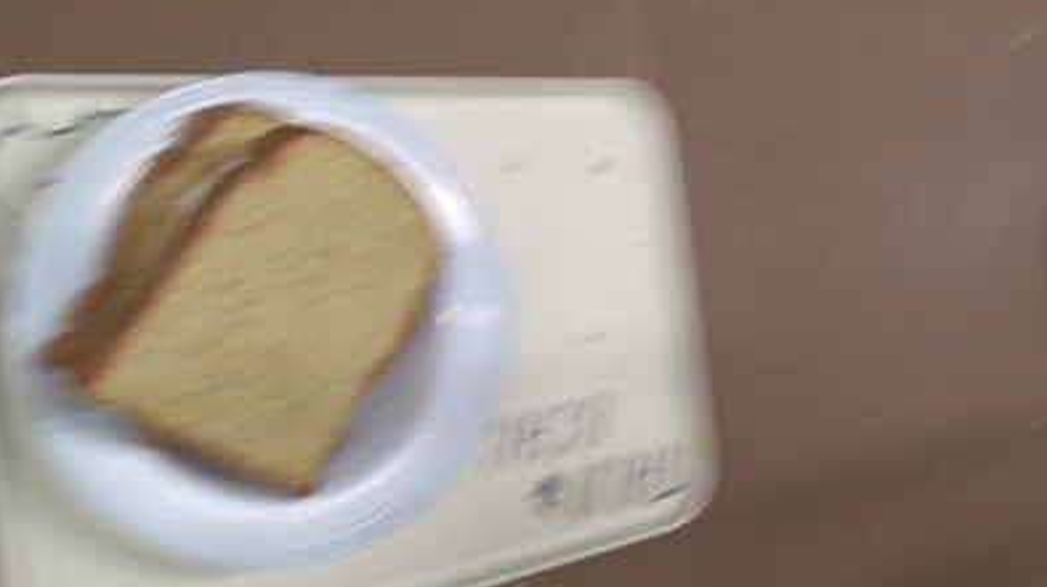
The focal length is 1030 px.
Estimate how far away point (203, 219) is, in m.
0.397
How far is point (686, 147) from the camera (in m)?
0.650
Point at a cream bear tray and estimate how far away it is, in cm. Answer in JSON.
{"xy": [593, 460], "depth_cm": 58.9}
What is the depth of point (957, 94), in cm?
81.9
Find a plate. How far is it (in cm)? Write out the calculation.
Pixel: (410, 442)
Endpoints: (147, 105), (365, 542)
Size in pixels = sqrt((365 - 147)^2 + (542 - 105)^2) = 488 px
True size ≈ 21.7 cm
Distance = focal length * true size / size in pixels = 1030 * 21.7 / 488 = 45.8 cm
